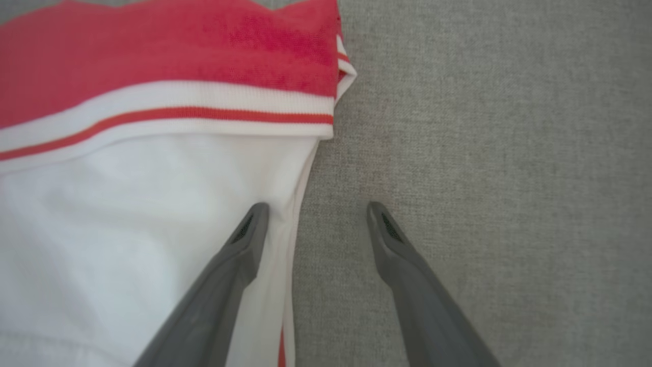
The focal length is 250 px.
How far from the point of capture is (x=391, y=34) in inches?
4.16

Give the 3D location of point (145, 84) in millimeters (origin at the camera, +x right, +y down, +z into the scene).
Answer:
(-64, -35, 87)

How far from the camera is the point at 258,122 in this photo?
0.293 ft

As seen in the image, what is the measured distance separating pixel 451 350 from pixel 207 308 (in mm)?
58

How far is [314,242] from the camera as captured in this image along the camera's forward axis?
98 mm

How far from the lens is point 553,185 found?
0.318 ft

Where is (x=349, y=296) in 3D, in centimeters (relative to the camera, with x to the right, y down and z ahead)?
(0.9, 4.4, 9.7)

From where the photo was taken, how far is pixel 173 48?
86 mm

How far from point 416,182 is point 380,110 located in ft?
0.106

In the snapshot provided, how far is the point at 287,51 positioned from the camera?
0.284 feet

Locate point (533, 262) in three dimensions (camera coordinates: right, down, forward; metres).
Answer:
(0.081, 0.031, 0.095)

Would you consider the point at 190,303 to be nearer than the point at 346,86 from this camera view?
Yes

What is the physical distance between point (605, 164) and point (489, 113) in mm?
53

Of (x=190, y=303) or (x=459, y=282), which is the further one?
(x=459, y=282)

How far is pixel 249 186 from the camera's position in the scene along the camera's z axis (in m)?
0.096

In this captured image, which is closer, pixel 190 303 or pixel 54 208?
pixel 190 303

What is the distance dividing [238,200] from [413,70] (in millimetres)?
88

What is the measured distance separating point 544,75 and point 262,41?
11.6cm

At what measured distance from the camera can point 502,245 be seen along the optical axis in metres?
0.096

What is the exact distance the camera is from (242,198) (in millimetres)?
96
